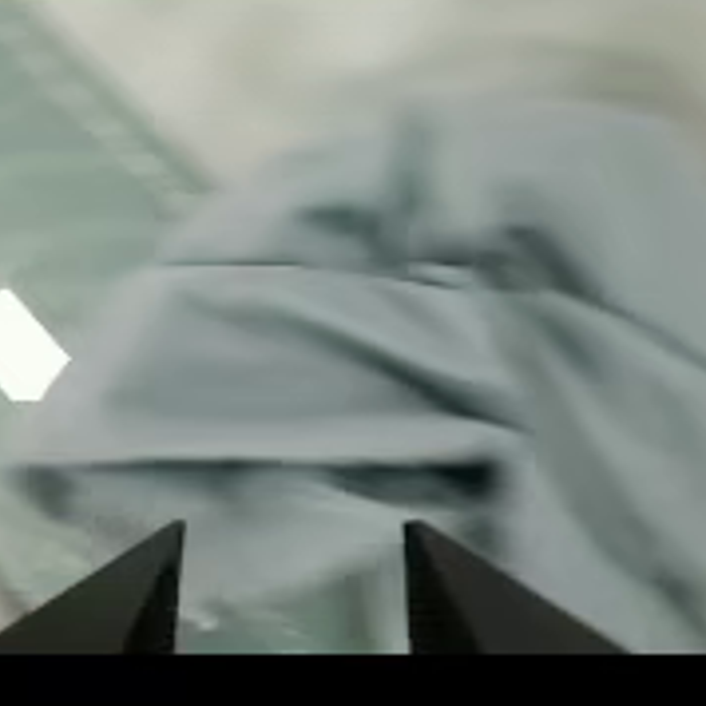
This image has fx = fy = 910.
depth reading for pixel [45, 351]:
20.1 inches.
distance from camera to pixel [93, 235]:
19.2 inches.
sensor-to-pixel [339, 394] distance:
15.5 inches.
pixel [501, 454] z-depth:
14.5 inches.
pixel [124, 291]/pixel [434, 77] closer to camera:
Pixel [434, 77].
